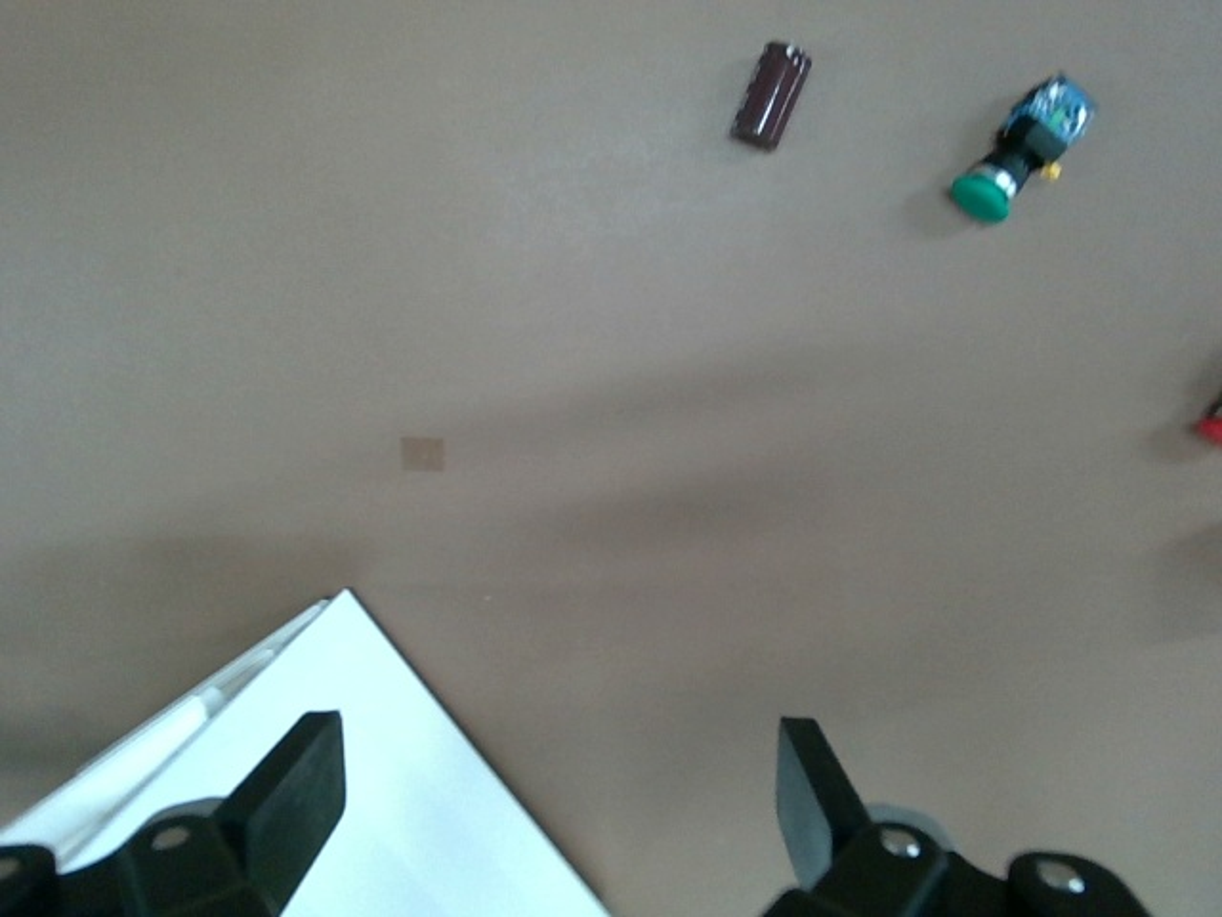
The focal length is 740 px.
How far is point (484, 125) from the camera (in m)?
0.46
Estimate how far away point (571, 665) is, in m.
0.55
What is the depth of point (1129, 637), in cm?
52.6
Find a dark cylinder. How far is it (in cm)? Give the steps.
Location: (783, 67)
Edges: (748, 85), (792, 103)
Size in pixels = √((792 - 748)² + (103 - 85)²) = 48 px
Actual size ≈ 2.8 cm
Distance = focal length · actual size / size in pixels = 740 · 2.8 / 48 = 43.2 cm
